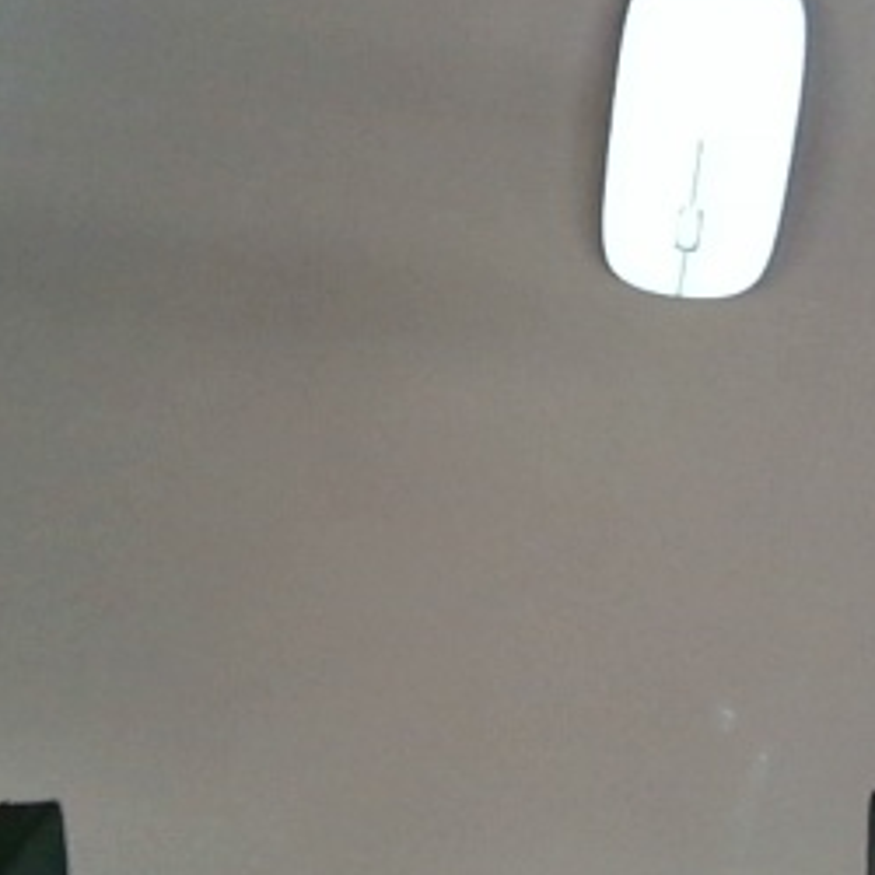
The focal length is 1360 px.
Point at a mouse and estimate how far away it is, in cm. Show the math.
Location: (708, 82)
Edges: (614, 113), (791, 136)
Apparent span = √((791 - 614)² + (136 - 113)²) = 178 px
True span ≈ 5.7 cm
Depth = focal length × true span / apparent span = 1360 × 5.7 / 178 = 43.6 cm
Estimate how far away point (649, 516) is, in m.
0.492
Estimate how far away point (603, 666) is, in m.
0.512
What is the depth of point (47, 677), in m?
0.531
